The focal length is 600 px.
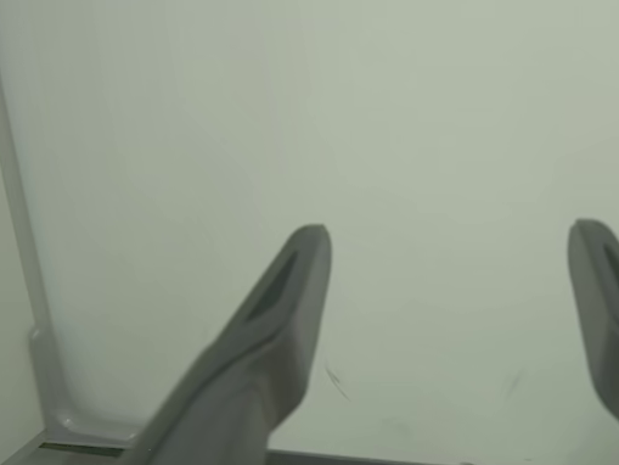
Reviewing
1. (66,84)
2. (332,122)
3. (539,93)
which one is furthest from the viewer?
(66,84)

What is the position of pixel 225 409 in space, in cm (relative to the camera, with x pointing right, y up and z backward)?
(-1.0, -2.2, -7.8)

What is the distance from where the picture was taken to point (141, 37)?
0.898 metres

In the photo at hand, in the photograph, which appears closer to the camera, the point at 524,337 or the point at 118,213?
the point at 524,337

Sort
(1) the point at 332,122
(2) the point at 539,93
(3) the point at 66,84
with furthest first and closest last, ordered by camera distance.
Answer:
1. (3) the point at 66,84
2. (1) the point at 332,122
3. (2) the point at 539,93

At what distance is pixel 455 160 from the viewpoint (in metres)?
0.773

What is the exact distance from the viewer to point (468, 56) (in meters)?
0.731

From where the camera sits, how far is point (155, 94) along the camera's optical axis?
91.5 cm

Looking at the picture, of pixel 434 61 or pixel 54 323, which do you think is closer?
pixel 434 61

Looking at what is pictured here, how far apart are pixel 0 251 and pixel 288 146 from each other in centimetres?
49.6

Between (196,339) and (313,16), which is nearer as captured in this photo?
(313,16)

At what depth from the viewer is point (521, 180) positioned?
0.746 m

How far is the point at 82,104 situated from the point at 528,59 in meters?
0.644

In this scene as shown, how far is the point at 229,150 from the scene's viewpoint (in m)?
0.894

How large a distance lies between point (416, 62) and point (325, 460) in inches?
25.16

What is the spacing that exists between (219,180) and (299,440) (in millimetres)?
437

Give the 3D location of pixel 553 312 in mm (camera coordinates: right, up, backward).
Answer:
(332, -108, -775)

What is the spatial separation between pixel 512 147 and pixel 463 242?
14.3 cm

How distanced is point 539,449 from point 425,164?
0.459m

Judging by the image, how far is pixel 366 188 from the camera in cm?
82.9

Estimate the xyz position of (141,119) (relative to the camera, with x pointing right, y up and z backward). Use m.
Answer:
(-0.236, 0.161, -0.934)

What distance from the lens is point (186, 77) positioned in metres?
0.888

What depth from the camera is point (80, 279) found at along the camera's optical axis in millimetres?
1053
